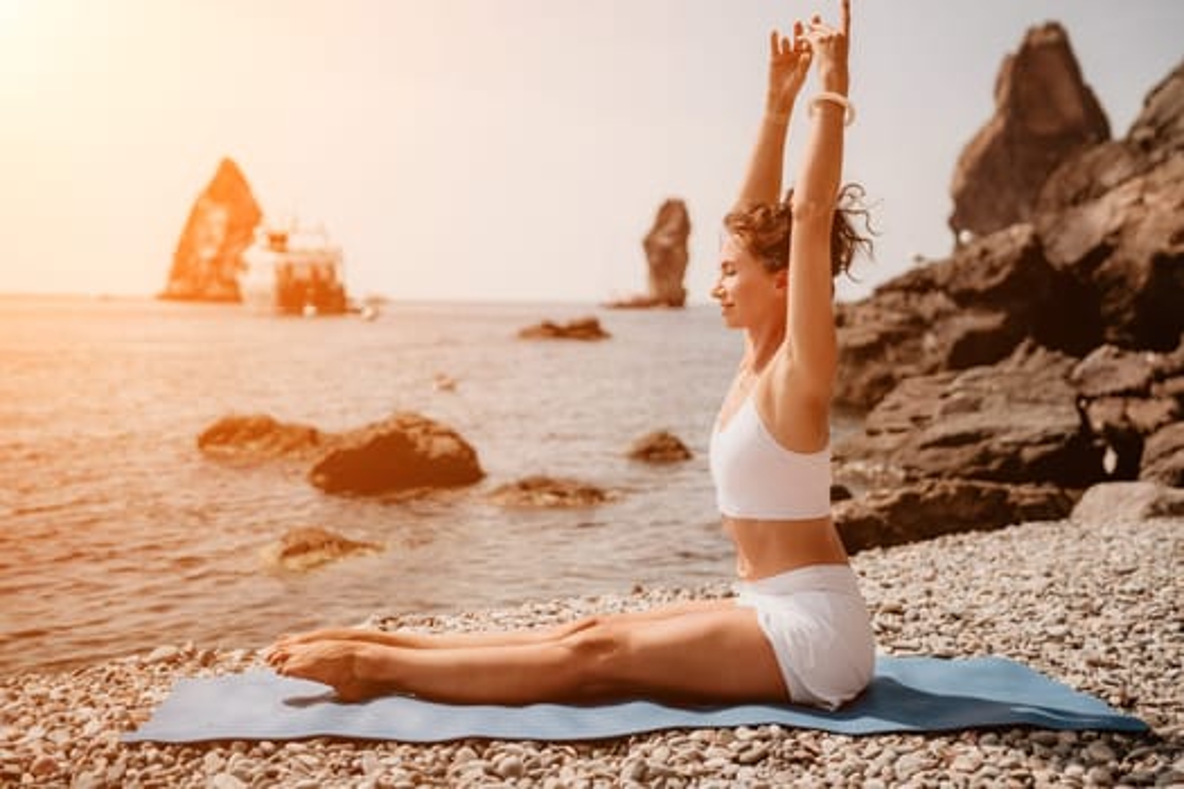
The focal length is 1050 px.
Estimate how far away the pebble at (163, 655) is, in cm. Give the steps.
Edges: (147, 655), (179, 651)
Physical size ≈ 21.6 cm
Apparent size = √((179 - 147)² + (655 - 651)²) = 32 px
Distance from the camera = focal length · physical size / apparent size = 1050 · 21.6 / 32 = 708.8 cm
